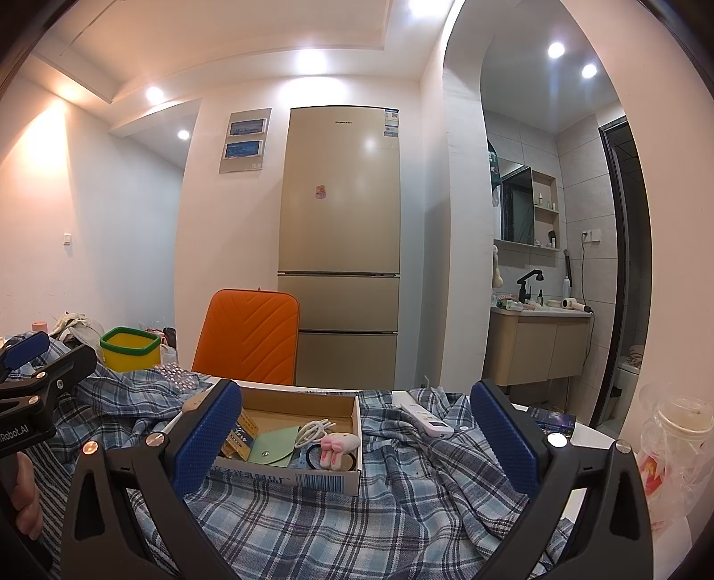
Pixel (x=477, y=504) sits 19 centimetres from the camera.
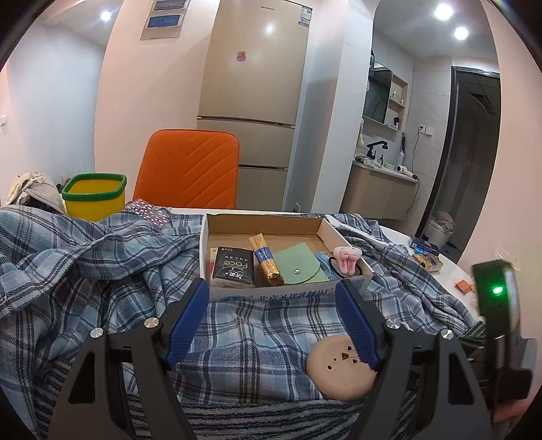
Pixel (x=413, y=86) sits 146 centimetres from the camera.
